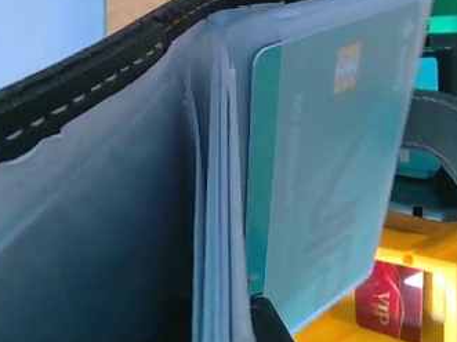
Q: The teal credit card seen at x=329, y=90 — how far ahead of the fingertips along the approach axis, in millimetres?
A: 31 millimetres
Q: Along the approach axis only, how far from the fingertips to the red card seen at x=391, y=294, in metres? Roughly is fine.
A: 0.28 metres
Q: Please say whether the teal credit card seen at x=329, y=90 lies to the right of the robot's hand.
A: yep
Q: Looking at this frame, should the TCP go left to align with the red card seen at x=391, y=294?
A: nope
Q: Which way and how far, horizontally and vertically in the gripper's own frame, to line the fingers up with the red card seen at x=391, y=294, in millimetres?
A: right by 141 millimetres, down by 251 millimetres
